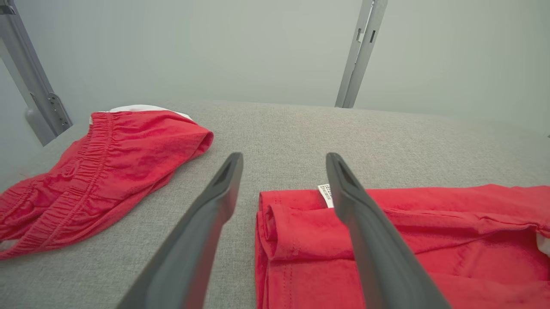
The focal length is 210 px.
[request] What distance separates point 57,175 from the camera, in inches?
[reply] 7.2
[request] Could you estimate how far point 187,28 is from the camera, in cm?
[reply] 59.9
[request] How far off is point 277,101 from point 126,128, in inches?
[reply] 22.5
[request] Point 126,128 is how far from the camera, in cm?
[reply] 22.7
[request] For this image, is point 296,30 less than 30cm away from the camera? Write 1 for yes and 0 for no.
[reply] 0
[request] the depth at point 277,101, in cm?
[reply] 75.0
